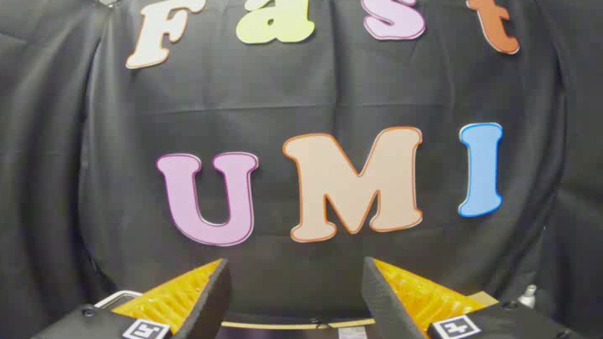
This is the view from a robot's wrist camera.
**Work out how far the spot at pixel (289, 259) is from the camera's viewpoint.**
approximately 67.5 cm

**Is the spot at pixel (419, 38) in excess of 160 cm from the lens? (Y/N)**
N

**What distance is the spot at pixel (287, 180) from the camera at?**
approximately 66.3 cm

